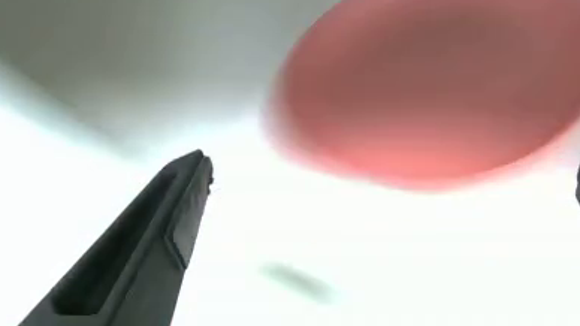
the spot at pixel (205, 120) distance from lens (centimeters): 32.2
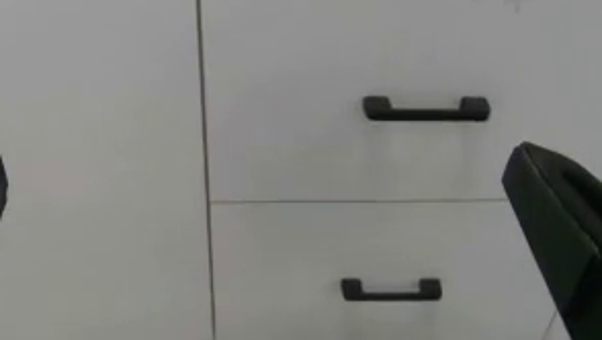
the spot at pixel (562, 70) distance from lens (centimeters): 60.2
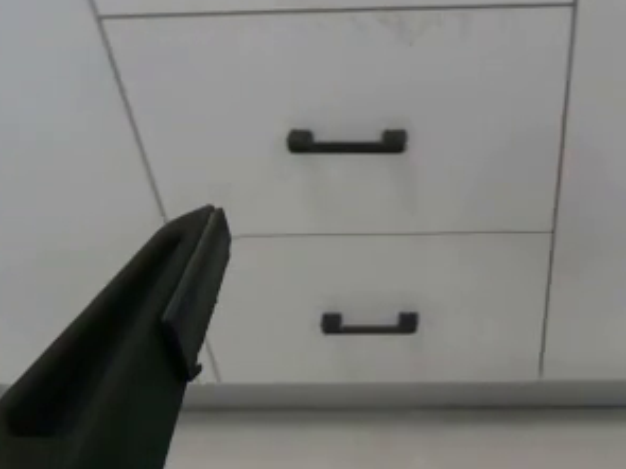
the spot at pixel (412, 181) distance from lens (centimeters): 64.5
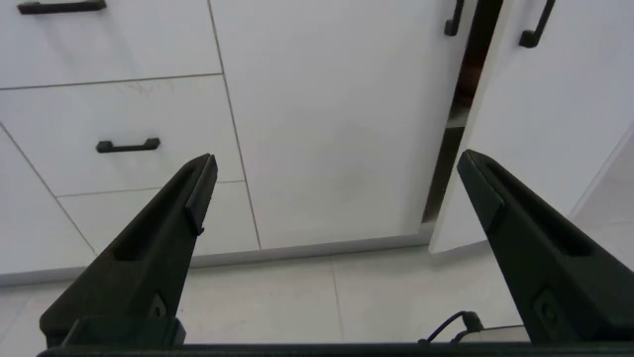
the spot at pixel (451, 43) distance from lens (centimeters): 52.0
